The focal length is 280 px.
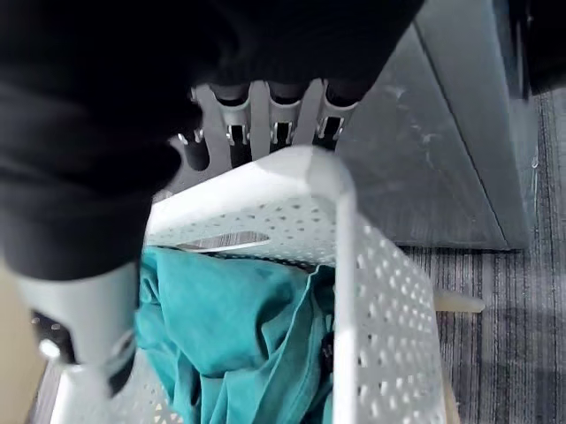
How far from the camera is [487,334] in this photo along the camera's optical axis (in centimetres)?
43.2

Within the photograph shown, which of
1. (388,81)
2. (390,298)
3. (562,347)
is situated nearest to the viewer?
(390,298)

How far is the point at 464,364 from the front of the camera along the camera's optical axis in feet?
1.446

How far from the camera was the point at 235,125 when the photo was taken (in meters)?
0.131

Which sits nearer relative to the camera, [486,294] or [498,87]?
[498,87]

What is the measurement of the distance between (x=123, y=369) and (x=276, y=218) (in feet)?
0.267

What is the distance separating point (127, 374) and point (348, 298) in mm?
77

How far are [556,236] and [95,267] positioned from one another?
0.564 m

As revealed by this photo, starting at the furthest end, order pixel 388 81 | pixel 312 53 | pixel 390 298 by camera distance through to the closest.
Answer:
1. pixel 388 81
2. pixel 390 298
3. pixel 312 53

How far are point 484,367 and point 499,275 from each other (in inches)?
5.66

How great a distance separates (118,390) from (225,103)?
112 millimetres

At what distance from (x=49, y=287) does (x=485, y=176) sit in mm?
283

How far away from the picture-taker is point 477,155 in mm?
204

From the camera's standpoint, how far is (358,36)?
0.063m

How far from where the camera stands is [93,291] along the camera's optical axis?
6.5 centimetres

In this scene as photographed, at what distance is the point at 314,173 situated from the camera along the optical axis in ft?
0.342

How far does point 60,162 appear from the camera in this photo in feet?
0.154

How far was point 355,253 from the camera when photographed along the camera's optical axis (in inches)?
3.94

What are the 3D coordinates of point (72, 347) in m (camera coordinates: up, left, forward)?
(-0.030, 0.051, 0.069)

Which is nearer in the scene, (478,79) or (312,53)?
(312,53)

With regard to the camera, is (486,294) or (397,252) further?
(486,294)

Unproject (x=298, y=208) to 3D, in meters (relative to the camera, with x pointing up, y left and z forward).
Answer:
(0.008, -0.009, 0.118)

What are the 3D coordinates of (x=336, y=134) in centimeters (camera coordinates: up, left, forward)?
(4.3, -2.7, 12.7)
